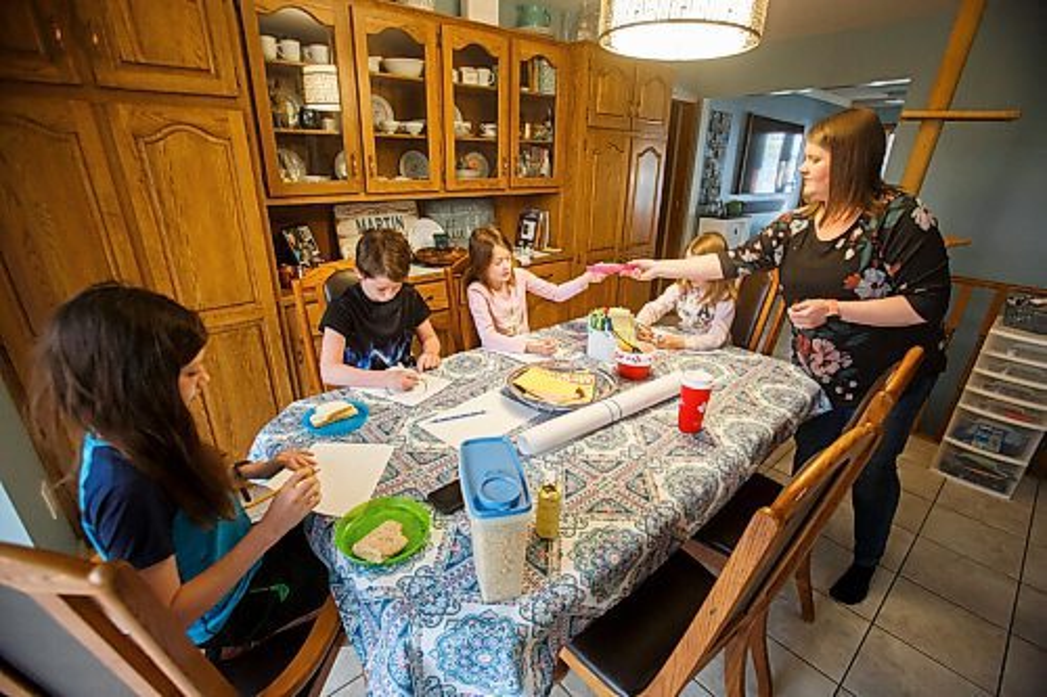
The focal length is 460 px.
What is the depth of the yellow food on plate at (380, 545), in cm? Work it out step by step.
Edges: (355, 555), (402, 525)
Actual size ≈ 9.0 cm
Size in pixels = √((402 − 355)² + (555 − 525)²) = 56 px
Distance = focal length × actual size / size in pixels = 460 × 9.0 / 56 = 73.9 cm
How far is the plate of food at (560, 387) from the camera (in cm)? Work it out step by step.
Edges: (503, 387), (618, 387)
Actual size ≈ 30.8 cm
Size in pixels = 618 − 503 = 115 px
Distance = focal length × actual size / size in pixels = 460 × 30.8 / 115 = 123.2 cm
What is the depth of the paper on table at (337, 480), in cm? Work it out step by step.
Edges: (265, 483), (376, 487)
Actual size ≈ 22.6 cm
Size in pixels = √((376 − 265)² + (487 − 483)²) = 111 px
Distance = focal length × actual size / size in pixels = 460 × 22.6 / 111 = 93.7 cm
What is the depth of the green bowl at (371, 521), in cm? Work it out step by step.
Edges: (333, 531), (430, 531)
Actual size ≈ 16.8 cm
Size in pixels = 430 − 333 = 97 px
Distance = focal length × actual size / size in pixels = 460 × 16.8 / 97 = 79.7 cm
